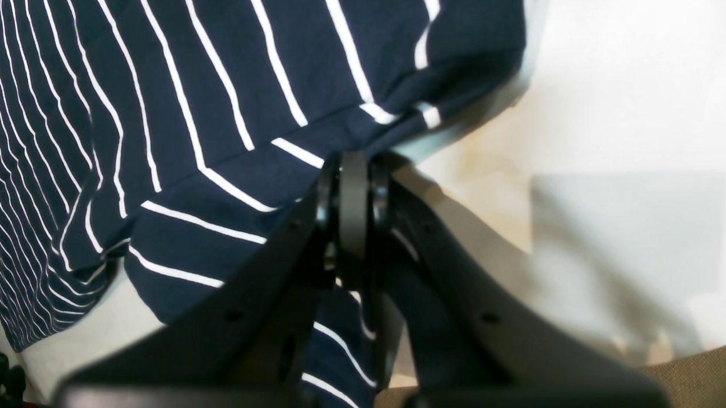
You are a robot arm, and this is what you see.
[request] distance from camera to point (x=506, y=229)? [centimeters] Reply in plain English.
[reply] The depth of point (x=506, y=229) is 11 centimeters.
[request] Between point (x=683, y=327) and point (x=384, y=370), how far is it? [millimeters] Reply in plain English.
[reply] Straight-line distance, point (x=384, y=370) to point (x=683, y=327): 96 millimeters.
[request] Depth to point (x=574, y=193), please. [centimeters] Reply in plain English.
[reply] The distance from the camera to point (x=574, y=193) is 10 centimeters.
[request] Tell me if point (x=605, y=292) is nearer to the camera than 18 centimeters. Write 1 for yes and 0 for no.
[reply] 1
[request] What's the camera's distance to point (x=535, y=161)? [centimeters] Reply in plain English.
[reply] The camera sees point (x=535, y=161) at a depth of 10 centimeters.
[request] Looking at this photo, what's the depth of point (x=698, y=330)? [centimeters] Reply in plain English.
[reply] From the viewpoint of this photo, point (x=698, y=330) is 9 centimeters away.
